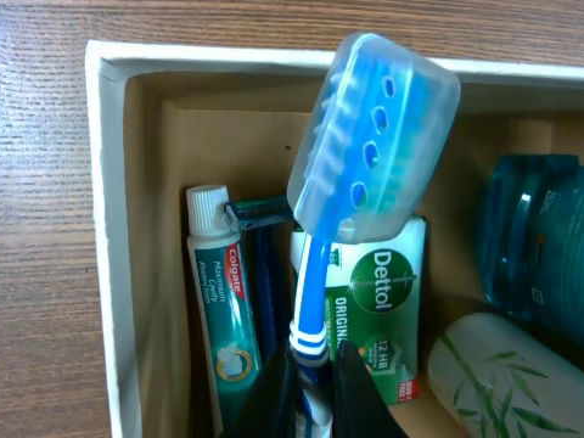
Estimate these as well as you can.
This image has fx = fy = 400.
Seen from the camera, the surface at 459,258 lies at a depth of 0.20 meters.
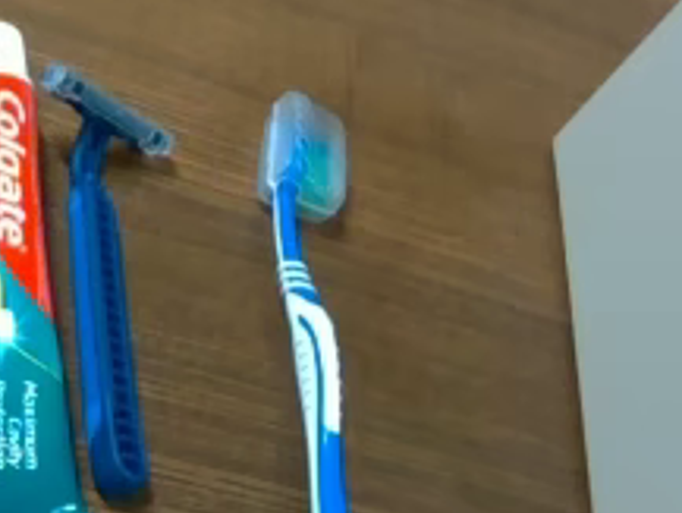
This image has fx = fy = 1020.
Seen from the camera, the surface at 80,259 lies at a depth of 0.25 meters.
